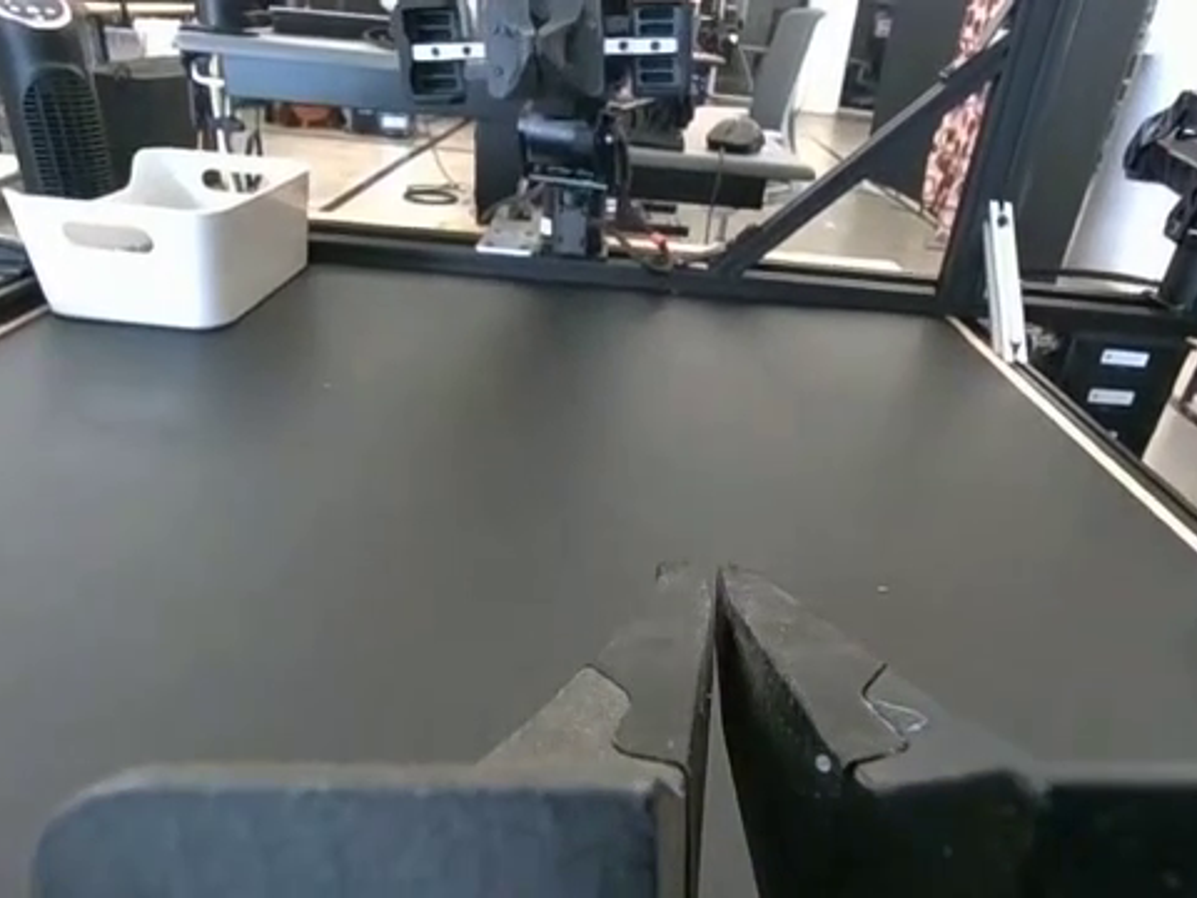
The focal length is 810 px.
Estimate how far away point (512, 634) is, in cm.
32.0
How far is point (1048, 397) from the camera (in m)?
0.589
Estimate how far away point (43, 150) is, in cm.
138.8
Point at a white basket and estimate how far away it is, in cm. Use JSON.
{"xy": [165, 253], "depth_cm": 52.6}
